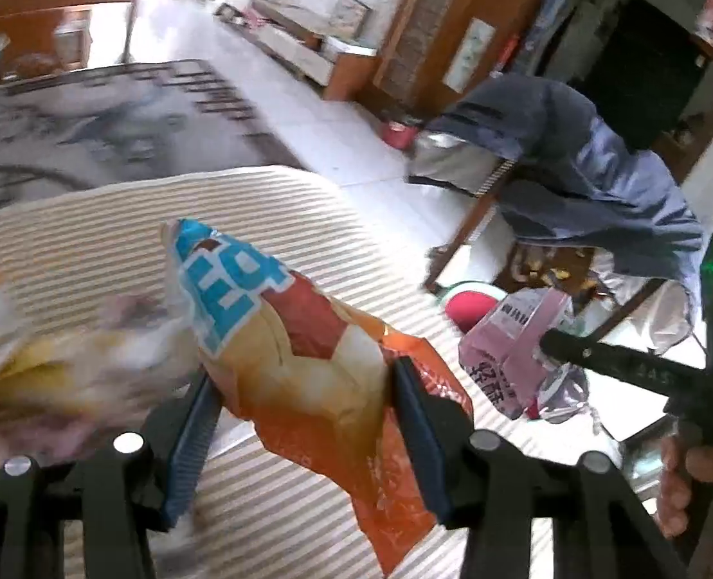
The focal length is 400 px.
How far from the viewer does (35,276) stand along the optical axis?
0.249 meters

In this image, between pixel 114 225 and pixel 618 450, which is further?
pixel 618 450

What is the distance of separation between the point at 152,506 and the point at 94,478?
0.043 ft

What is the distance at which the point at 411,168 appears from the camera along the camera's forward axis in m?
0.875

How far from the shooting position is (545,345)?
9.49 inches

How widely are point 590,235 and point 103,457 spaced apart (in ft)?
2.448

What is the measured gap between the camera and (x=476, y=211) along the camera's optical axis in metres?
0.745

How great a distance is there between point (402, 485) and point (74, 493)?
0.308 ft

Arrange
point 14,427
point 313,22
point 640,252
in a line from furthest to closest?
point 313,22 > point 640,252 > point 14,427

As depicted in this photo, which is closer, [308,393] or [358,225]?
[308,393]

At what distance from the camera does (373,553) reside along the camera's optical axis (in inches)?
9.20

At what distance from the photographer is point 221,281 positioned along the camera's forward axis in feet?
0.350

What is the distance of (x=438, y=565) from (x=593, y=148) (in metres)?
0.626

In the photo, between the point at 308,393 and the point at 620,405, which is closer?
the point at 308,393

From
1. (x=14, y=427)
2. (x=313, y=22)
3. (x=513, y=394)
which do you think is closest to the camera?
(x=14, y=427)

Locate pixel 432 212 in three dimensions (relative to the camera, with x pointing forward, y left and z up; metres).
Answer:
(2.038, -0.405, 0.402)

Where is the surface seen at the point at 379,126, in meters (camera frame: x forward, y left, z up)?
(2.486, -0.169, 1.079)

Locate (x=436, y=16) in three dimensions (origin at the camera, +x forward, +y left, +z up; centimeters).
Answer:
(198.7, -55.3, 166.3)

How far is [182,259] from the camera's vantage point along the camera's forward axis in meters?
0.111

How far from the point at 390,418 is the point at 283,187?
37.6 centimetres

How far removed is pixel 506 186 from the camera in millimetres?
701

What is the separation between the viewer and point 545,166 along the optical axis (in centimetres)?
63.0

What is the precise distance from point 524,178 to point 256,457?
65.6 centimetres
